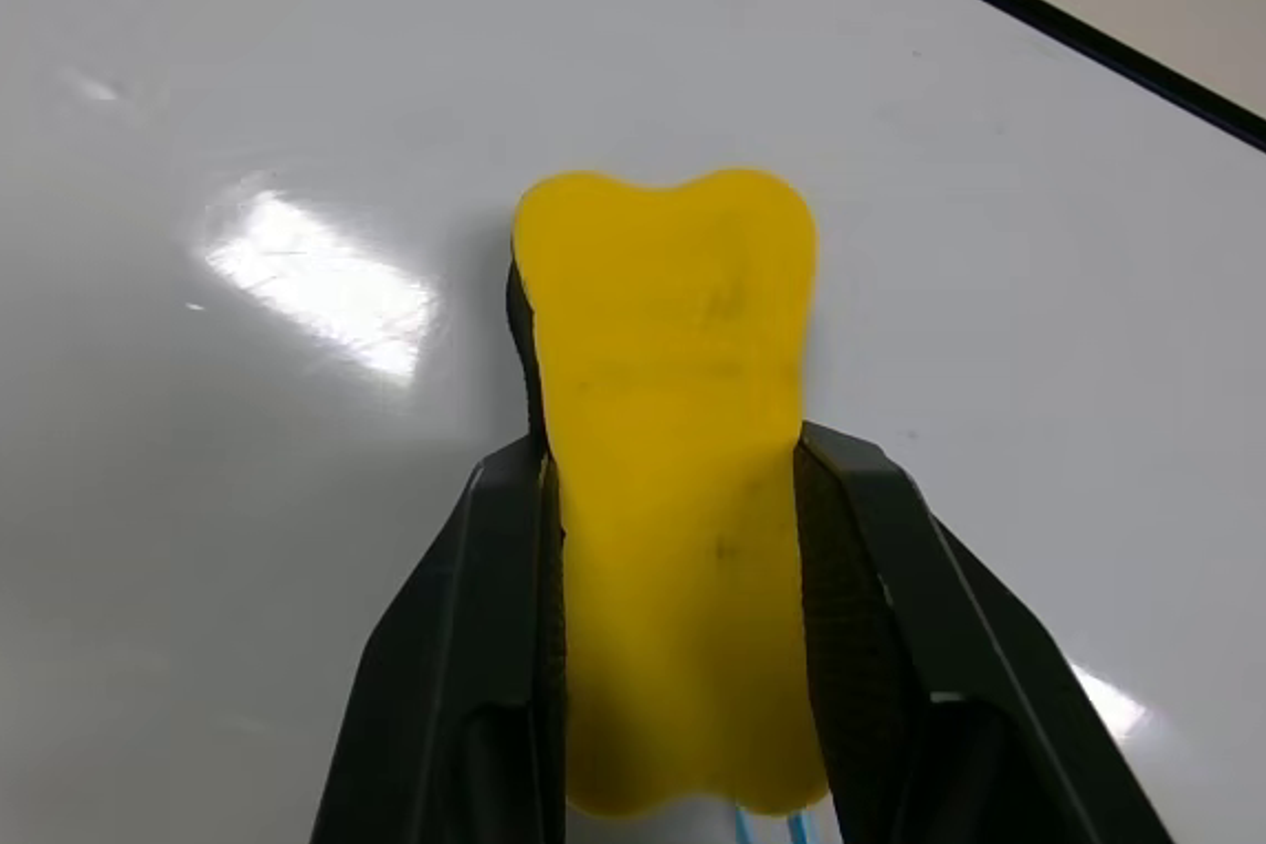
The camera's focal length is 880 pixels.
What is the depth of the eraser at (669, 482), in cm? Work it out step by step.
Physical span: about 6.5 cm
Edges: (663, 189), (676, 798)
Span in the image = sqrt((676 - 663)^2 + (798 - 189)^2) = 609 px
Distance from the camera = focal length * physical span / span in the image = 880 * 6.5 / 609 = 9.4 cm
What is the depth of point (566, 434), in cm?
9.2
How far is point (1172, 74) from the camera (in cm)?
14.0
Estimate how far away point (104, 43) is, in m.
0.115
